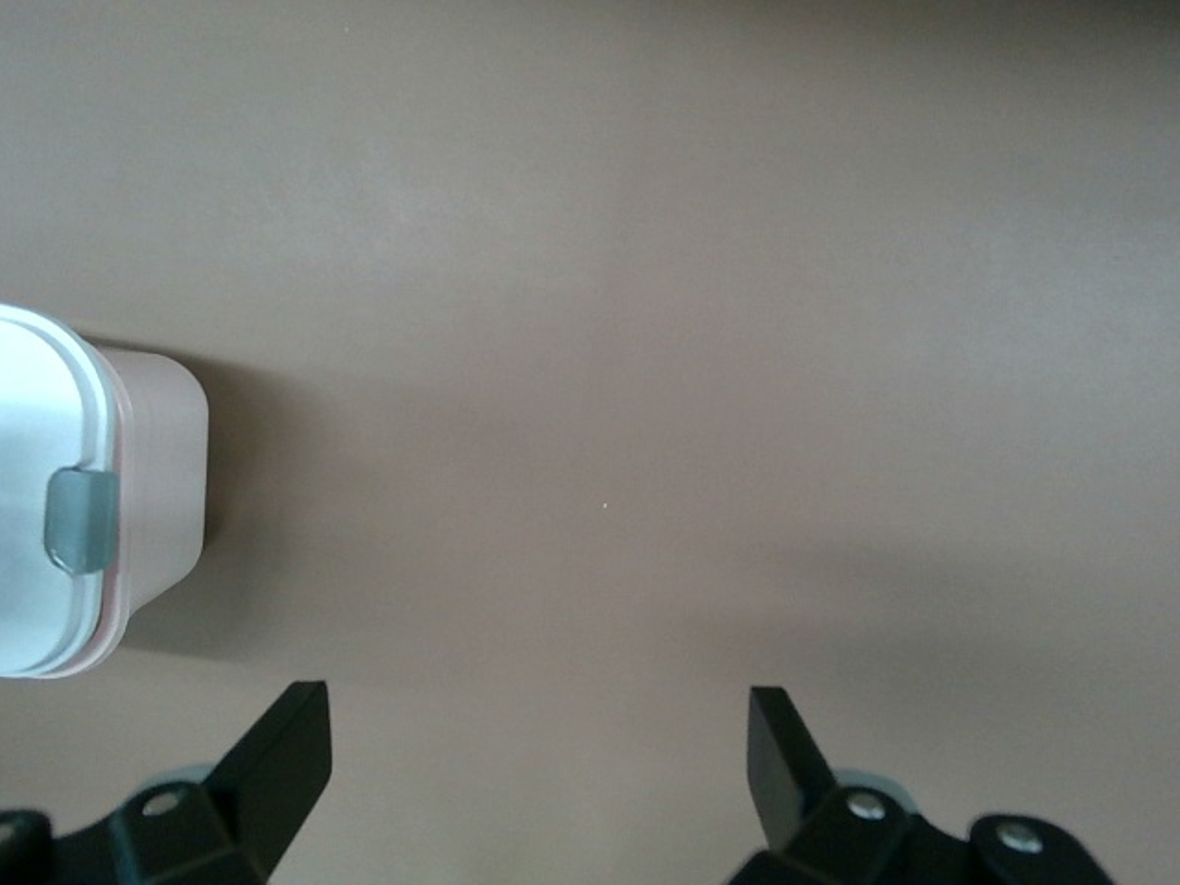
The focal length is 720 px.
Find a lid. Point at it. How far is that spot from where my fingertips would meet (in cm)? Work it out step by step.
Where the fingertips would meet: at (547, 705), depth ≈ 16.4 cm
Lid: at (59, 483), depth ≈ 43.6 cm
Ahead = object depth - fingertip depth = 43.6 - 16.4 = 27.2 cm
Right of the fingertips ≈ -31.9 cm
Down from the fingertips ≈ -3.6 cm
Straight-line distance = sqrt(ahead^2 + right^2 + down^2) = sqrt(27.2^2 + (-31.9)^2 + (-3.6)^2) = 42.1 cm
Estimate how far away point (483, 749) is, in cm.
61.9
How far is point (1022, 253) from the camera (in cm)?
53.6
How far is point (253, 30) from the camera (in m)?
0.54
